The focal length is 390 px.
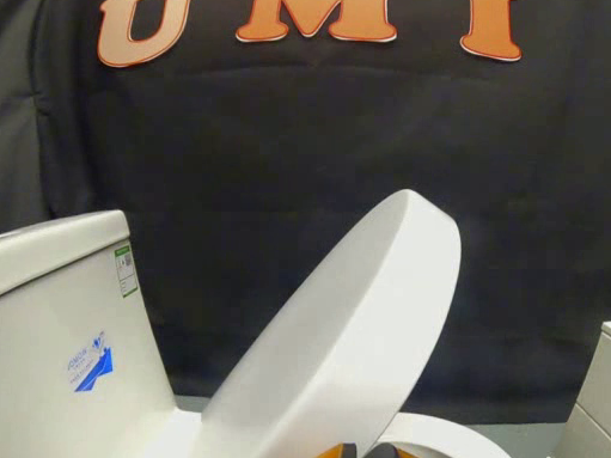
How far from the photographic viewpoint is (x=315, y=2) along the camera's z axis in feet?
3.148

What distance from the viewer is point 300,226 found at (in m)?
1.106

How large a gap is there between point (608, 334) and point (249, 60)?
113.3cm

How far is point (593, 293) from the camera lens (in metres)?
1.008

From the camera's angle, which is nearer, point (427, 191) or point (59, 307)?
point (59, 307)

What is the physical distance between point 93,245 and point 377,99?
33.26 inches

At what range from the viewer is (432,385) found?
1.147 metres

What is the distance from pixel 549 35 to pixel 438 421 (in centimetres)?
130.4

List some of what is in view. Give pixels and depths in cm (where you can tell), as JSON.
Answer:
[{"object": "black cloth wall", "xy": [355, 160], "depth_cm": 104.7}, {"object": "white ceramic cistern tank", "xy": [20, 350]}]

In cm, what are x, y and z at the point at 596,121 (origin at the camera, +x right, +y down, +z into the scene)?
(89.1, -44.8, 92.7)

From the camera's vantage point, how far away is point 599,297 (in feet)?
3.298

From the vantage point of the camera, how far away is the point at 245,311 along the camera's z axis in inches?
46.40

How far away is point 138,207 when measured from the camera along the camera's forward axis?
1167mm

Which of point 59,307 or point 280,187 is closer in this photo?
point 59,307

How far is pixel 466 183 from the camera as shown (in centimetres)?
102.3

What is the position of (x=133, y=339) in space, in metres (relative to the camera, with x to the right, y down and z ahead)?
(-0.266, 0.176, 0.518)

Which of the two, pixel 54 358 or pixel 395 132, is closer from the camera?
pixel 54 358

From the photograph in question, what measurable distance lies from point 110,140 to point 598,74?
1620 millimetres
